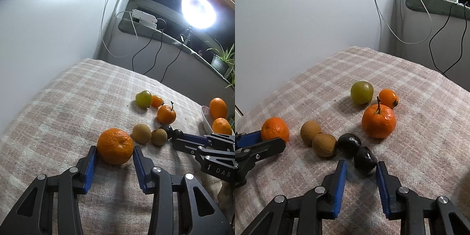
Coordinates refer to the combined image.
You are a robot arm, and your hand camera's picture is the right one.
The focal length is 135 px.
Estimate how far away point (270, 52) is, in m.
0.20
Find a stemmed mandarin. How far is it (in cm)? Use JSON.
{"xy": [378, 121], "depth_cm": 13.3}
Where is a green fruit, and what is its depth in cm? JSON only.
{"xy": [362, 92], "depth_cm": 16.7}
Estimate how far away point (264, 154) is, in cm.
11.2
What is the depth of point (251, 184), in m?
0.12
